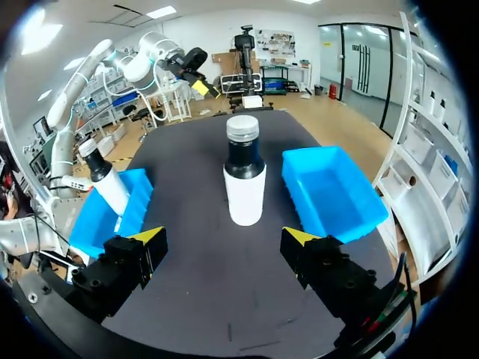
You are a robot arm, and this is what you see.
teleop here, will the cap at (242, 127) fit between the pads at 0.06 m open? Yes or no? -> Yes
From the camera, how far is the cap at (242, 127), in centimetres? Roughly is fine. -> 18 cm
